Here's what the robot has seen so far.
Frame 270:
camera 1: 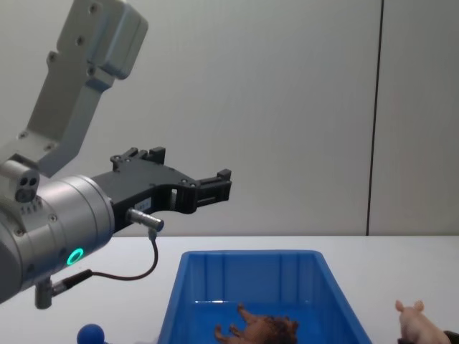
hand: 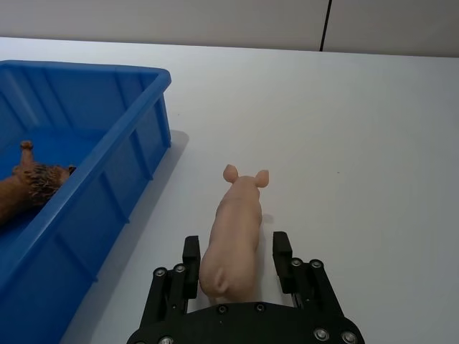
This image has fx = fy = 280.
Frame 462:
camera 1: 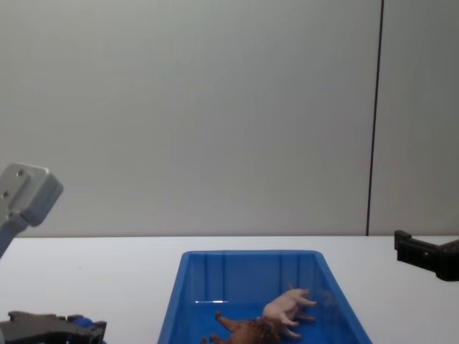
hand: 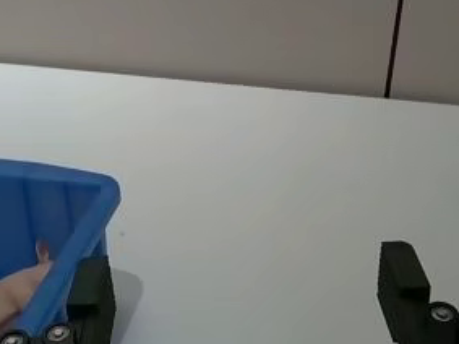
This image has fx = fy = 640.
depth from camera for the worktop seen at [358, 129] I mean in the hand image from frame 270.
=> 30.4 cm
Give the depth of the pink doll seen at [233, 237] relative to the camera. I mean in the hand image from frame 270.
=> 15.8 cm
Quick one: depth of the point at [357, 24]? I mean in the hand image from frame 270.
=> 42.6 cm
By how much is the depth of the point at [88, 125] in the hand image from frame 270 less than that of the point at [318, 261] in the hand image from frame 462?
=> 9.1 cm
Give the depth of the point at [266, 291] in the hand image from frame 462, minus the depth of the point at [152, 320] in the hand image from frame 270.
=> 25.4 cm
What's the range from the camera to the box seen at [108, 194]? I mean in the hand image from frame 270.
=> 18.5 cm
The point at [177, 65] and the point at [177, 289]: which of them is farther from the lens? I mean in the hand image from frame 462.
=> the point at [177, 65]
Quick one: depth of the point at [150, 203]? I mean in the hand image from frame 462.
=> 43.4 cm
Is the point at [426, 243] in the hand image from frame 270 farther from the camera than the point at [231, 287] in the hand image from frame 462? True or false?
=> false
